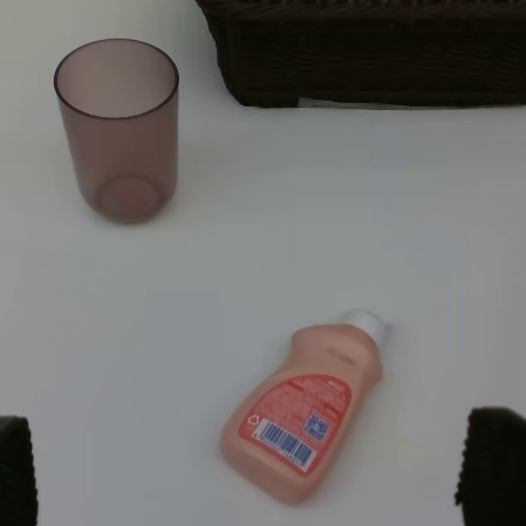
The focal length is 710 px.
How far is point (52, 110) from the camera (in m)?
0.520
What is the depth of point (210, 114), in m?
0.527
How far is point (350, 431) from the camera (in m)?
0.389
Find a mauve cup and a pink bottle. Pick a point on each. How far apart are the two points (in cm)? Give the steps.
Mauve cup: pixel (116, 84), depth ≈ 43.8 cm
Pink bottle: pixel (285, 436), depth ≈ 35.5 cm
Gap in the image plane ≈ 21.8 cm
Depth gap = 43.8 - 35.5 = 8.3 cm
Distance = √(gap in the image plane² + depth gap²) = √(21.8² + 8.3²) = 23.3 cm
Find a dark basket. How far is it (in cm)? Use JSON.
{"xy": [462, 41], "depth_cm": 47.4}
